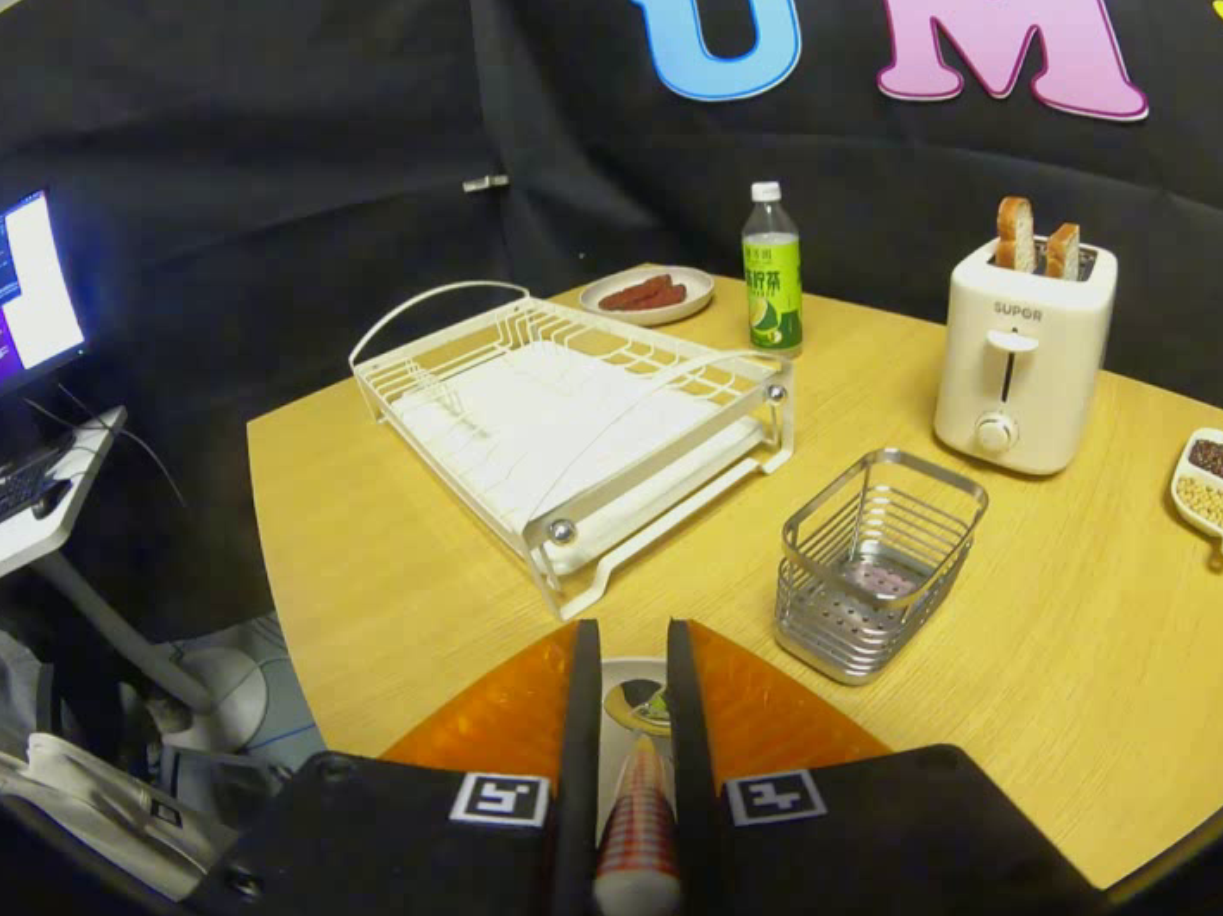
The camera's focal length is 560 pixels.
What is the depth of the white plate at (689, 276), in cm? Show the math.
Real span ≈ 19.9 cm
Edge pixels: (580, 295), (711, 295)
Apparent span = 711 - 580 = 131 px
Depth = focal length × real span / apparent span = 560 × 19.9 / 131 = 85.1 cm
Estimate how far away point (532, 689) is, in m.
0.101
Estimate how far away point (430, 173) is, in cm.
101.3
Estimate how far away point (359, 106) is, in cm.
86.2
